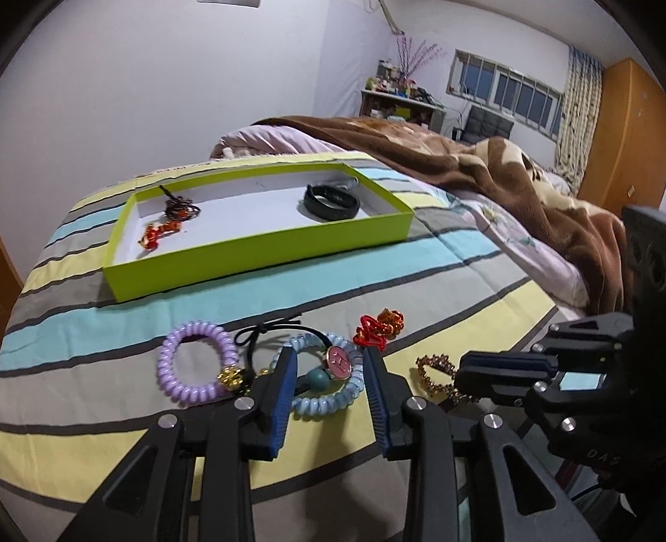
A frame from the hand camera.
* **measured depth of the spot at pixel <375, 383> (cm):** 9
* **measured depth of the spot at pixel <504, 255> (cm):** 28
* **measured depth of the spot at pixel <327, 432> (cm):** 11
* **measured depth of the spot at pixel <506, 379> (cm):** 10
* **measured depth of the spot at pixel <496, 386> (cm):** 10
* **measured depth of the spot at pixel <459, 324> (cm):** 18
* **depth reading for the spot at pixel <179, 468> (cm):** 5
